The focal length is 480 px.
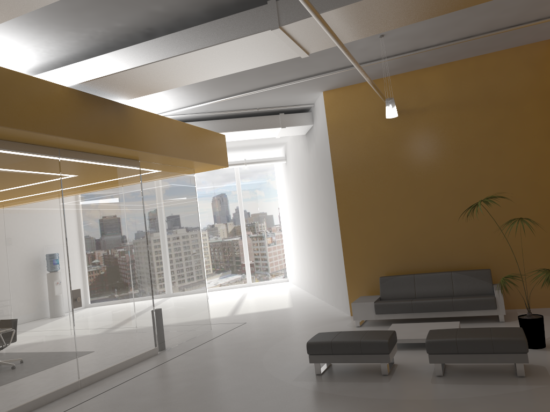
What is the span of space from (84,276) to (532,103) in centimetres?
773

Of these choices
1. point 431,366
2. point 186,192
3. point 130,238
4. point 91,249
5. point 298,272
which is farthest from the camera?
point 298,272

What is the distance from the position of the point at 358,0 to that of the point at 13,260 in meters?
4.95

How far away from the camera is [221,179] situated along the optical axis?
17286mm

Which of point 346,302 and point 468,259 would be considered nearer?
point 468,259

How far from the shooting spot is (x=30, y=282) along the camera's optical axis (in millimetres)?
5916

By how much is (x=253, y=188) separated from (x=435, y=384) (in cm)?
1290

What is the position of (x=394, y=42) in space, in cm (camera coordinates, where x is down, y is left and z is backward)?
(-254, -185, -737)

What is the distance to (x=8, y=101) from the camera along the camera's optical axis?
5373 mm

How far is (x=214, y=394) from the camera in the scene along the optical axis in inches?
218

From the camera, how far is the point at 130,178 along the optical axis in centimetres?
791

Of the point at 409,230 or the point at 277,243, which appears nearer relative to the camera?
the point at 409,230

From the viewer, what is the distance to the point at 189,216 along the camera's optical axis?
9380 millimetres

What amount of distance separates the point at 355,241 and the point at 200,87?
4.12 m

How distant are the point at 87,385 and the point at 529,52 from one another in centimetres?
875

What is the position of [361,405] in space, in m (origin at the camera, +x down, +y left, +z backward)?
(1.95, -0.84, -4.67)

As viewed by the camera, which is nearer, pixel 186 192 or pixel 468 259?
pixel 468 259

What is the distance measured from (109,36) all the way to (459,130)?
605 centimetres

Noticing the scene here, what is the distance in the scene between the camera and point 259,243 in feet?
56.7

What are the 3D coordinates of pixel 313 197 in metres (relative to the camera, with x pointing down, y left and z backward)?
(-0.20, -0.94, -11.50)

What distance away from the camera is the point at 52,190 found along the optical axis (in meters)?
6.40

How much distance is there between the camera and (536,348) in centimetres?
581

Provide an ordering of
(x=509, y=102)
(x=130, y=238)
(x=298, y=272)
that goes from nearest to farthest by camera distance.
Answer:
(x=130, y=238) → (x=509, y=102) → (x=298, y=272)
